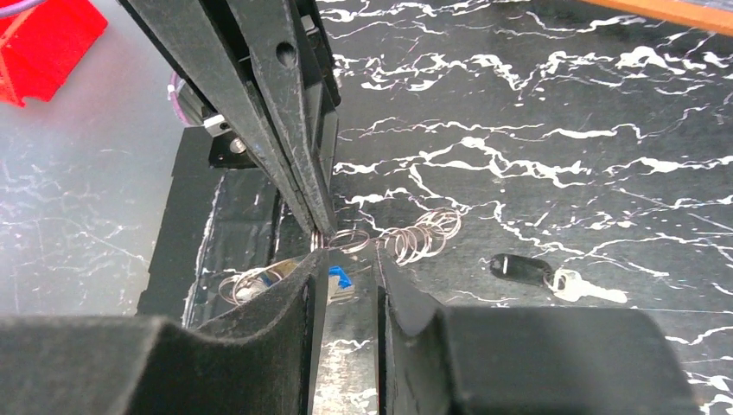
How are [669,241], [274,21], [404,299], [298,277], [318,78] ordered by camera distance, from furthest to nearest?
[669,241], [318,78], [274,21], [298,277], [404,299]

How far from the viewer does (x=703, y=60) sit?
36.3 cm

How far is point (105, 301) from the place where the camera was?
1.170 feet

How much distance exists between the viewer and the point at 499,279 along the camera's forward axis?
0.31 m

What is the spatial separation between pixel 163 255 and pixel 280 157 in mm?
272

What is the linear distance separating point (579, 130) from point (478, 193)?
0.382 ft

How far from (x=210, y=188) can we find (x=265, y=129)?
264mm

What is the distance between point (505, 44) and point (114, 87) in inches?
19.01

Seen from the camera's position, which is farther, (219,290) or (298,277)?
(219,290)

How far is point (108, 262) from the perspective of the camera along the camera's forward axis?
1.227 feet

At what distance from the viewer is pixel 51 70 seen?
0.48 metres

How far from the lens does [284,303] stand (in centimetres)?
9.0

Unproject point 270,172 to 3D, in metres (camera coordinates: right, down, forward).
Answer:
(-0.042, -0.017, 0.161)

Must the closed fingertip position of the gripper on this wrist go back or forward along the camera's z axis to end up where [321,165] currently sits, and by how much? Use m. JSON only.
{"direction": "forward", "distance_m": 0.027}

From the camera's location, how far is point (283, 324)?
0.08 metres

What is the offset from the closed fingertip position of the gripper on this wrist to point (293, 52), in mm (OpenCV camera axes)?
(-22, -81, 0)

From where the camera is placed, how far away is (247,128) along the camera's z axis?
155 millimetres

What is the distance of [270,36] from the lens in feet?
0.47

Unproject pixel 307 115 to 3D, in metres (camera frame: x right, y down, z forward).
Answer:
(-0.026, -0.041, 0.160)

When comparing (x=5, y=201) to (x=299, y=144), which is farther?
(x=5, y=201)

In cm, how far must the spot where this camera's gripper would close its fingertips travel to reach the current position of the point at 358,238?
19.4

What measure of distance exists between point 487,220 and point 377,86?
0.628ft

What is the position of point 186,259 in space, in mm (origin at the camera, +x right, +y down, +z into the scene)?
(-175, 47, 361)

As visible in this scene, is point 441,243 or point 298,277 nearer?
point 298,277

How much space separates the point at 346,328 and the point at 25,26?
20.19 inches

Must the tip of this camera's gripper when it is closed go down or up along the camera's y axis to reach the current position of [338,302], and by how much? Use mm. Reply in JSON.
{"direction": "down", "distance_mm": 61}

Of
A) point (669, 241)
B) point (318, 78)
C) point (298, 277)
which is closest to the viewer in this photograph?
point (298, 277)
